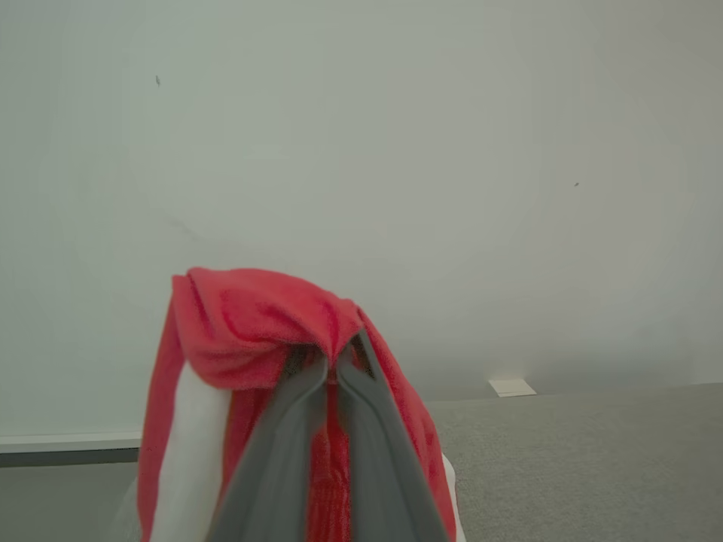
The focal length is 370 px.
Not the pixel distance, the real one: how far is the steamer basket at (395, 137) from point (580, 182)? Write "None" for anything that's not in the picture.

None

Tell me how far it is between point (367, 259) and point (93, 256).

Approx. 33.2 cm

Give a pixel on the plain white wall, and its distance along the optical axis in cm. Write "None" for anything that's not in the picture.

(384, 151), 42.8 cm

